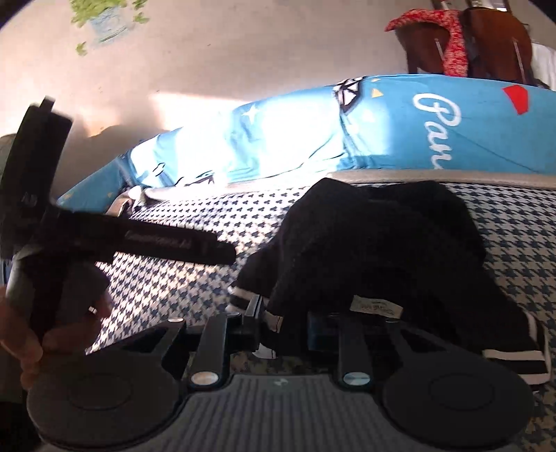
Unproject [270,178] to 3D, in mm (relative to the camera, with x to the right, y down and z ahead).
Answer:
(-19, -128, 519)

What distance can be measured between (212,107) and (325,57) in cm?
61.7

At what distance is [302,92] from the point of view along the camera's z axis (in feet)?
1.452

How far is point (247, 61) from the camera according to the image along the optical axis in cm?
90.1

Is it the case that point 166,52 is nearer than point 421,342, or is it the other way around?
point 421,342

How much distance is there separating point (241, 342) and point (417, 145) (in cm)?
43.1

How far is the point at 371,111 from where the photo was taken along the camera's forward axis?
1.281ft

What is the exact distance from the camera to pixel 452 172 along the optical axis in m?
0.354

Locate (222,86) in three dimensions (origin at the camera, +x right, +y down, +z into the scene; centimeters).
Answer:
(-23.8, -63.9, 91.0)

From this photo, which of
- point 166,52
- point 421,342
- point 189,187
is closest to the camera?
point 421,342

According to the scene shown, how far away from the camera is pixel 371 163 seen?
0.425 metres

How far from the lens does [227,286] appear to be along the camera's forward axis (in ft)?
1.070

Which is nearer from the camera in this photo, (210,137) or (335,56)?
(210,137)

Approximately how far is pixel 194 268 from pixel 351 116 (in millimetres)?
367

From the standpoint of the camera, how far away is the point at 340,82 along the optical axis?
0.413 metres

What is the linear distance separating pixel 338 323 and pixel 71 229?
0.132m

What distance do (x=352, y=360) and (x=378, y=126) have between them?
0.431m

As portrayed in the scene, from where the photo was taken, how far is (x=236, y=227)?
1.410 feet

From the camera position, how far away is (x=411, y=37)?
906 millimetres

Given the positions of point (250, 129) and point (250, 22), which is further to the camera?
point (250, 22)

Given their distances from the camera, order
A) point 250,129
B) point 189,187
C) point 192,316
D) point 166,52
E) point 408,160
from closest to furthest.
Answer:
point 192,316 → point 408,160 → point 250,129 → point 189,187 → point 166,52

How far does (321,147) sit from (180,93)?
0.741 metres

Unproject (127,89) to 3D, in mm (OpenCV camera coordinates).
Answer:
(-589, -587, 742)
